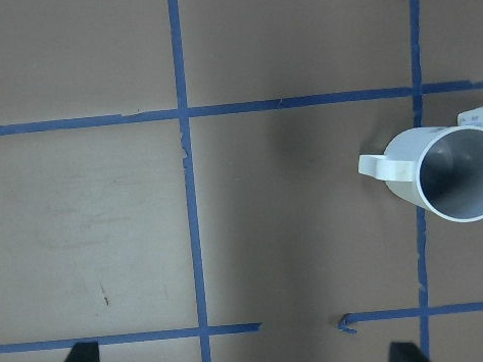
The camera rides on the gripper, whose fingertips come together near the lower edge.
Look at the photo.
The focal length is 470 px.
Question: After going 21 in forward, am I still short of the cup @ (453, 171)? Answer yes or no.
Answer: no

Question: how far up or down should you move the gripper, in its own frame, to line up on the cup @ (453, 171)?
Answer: up: 1.3 in

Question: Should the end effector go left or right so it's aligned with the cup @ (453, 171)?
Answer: right

